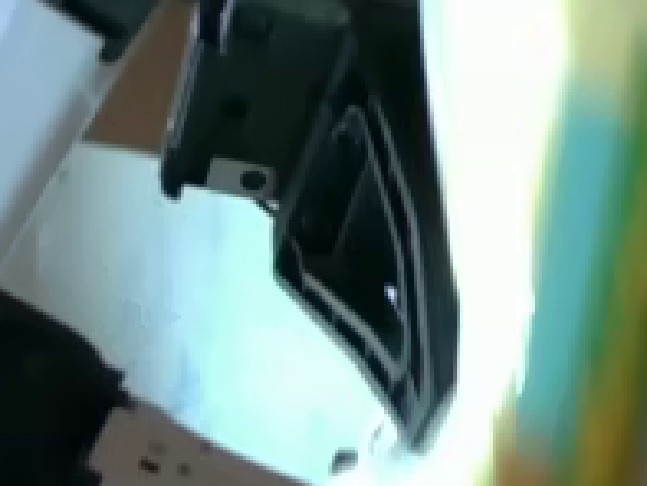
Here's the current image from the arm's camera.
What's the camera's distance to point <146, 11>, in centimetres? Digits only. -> 29.9
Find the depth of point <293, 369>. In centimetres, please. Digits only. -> 293.7
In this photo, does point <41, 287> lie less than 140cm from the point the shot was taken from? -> No
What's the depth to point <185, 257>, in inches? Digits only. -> 113.9
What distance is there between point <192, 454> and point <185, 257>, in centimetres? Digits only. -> 246.7
